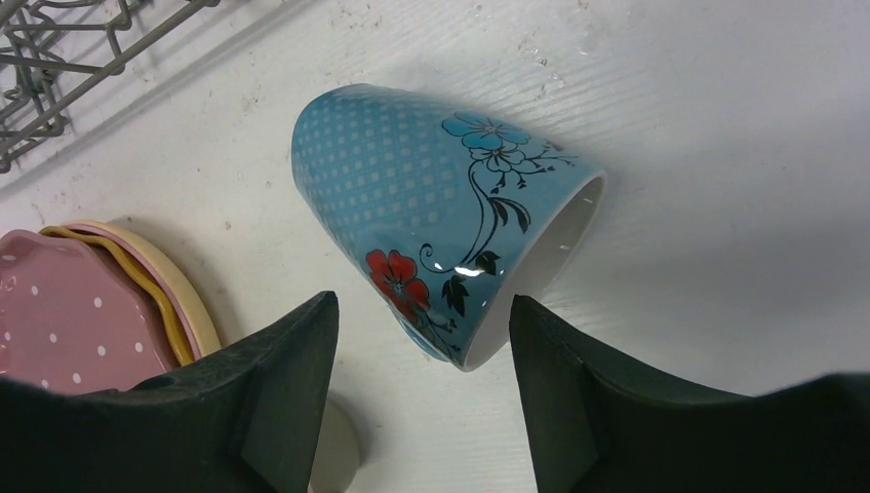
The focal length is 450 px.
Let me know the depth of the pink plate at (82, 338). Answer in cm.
~27.8 centimeters

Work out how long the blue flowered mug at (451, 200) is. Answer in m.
~0.120 meters

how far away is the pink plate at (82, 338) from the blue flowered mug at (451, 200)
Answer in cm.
~28.2 centimeters

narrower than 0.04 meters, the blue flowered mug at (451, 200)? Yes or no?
No

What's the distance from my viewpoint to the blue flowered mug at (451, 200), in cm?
~12.6 centimeters

